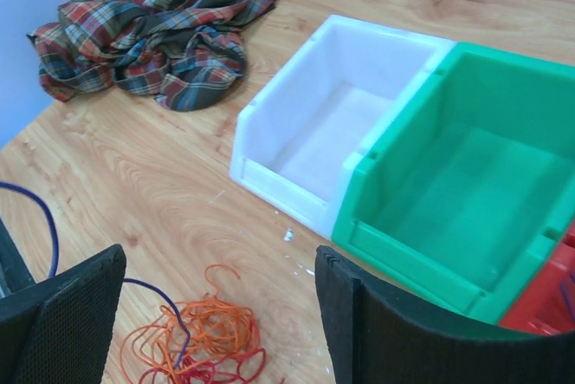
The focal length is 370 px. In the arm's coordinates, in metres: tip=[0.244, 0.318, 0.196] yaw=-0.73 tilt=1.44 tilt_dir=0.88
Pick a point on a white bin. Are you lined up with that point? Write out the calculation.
White bin: at (316, 117)
Spot straight below the gripper: (303, 348)
Error right in the picture ≈ 0.038 m
Error up in the picture ≈ 0.233 m
Picture right, in the arm's axes = (cos(yaw), sin(yaw)) = (cos(-0.73), sin(-0.73)) = (0.745, -0.667)
Picture up, in the arm's axes = (-sin(yaw), cos(yaw)) = (0.667, 0.745)
Move = error right × picture right + error up × picture up = 0.038 × (0.745, -0.667) + 0.233 × (0.667, 0.745) = (0.184, 0.148) m
Goal = tip + move = (0.244, 0.318) + (0.184, 0.148) = (0.428, 0.466) m
Length of the move = √(0.184² + 0.148²) = 0.236 m
Lined up (within 0.02 m)? 0.236 ≥ 0.02, so no
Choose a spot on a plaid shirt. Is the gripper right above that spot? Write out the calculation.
Plaid shirt: at (158, 47)
Spot straight below the gripper: (303, 348)
Error right in the picture ≈ -0.144 m
Error up in the picture ≈ 0.375 m
Picture right, in the arm's axes = (cos(yaw), sin(yaw)) = (cos(-0.73), sin(-0.73)) = (0.745, -0.667)
Picture up, in the arm's axes = (-sin(yaw), cos(yaw)) = (0.667, 0.745)
Move = error right × picture right + error up × picture up = -0.144 × (0.745, -0.667) + 0.375 × (0.667, 0.745) = (0.143, 0.375) m
Goal = tip + move = (0.244, 0.318) + (0.143, 0.375) = (0.387, 0.693) m
Length of the move = √(0.143² + 0.375²) = 0.401 m
Lined up (within 0.02 m)? 0.401 ≥ 0.02, so no
